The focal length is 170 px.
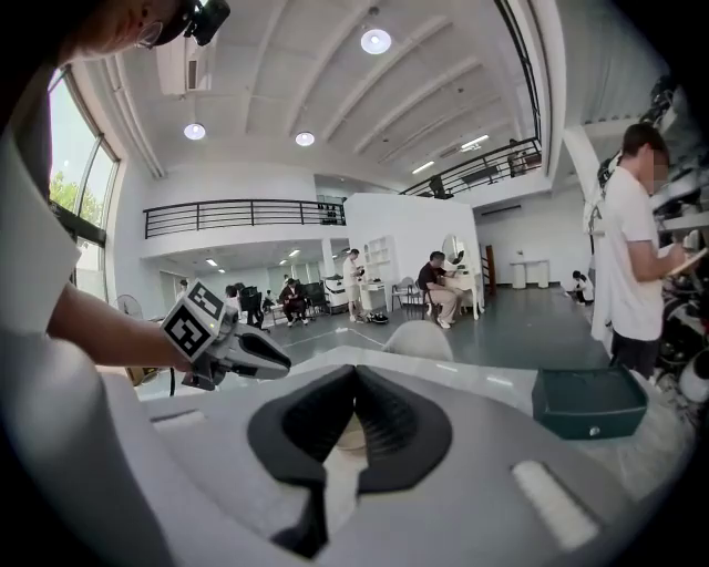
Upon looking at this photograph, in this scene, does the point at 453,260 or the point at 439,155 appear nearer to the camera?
the point at 453,260

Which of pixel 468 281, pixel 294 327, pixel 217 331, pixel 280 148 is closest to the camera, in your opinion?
pixel 217 331

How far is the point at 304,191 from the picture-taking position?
5.271 meters

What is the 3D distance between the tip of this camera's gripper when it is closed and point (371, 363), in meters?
0.579

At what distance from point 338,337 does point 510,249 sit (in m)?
5.363

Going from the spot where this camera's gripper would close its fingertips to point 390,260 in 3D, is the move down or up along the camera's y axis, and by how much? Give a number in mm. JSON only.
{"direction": "up", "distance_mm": 656}

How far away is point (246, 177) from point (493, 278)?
782.8 centimetres

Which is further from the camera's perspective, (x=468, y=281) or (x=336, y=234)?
(x=336, y=234)

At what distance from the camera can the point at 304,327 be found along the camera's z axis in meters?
3.882

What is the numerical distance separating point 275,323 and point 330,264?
102.57 inches

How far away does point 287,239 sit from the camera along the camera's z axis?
4821 millimetres

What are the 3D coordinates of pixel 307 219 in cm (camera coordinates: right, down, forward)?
(-167.2, -217.1, 537.0)

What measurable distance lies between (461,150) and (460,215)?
217.28 inches

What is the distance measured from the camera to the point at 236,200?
12.984 ft

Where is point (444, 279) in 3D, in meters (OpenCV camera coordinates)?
(1.702, -0.075, 3.010)

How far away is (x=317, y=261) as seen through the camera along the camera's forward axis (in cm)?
780.3

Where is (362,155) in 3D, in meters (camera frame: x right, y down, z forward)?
(0.278, -5.696, 6.377)

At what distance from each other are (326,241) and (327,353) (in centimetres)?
518.7

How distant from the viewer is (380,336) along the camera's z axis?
273.4 cm

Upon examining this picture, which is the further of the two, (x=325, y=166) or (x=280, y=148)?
(x=325, y=166)

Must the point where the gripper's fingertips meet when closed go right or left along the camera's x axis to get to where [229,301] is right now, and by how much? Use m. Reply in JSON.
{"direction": "left", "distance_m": 1.573}

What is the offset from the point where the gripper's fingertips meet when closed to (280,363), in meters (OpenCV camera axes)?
(-0.118, 0.080, 0.142)

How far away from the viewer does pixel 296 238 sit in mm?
4974

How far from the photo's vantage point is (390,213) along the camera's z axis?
168.05 inches

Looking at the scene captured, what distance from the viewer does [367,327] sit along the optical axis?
3.292 m

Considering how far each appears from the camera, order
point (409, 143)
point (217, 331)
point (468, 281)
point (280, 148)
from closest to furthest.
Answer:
1. point (217, 331)
2. point (468, 281)
3. point (280, 148)
4. point (409, 143)

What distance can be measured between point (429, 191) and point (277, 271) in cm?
748.5
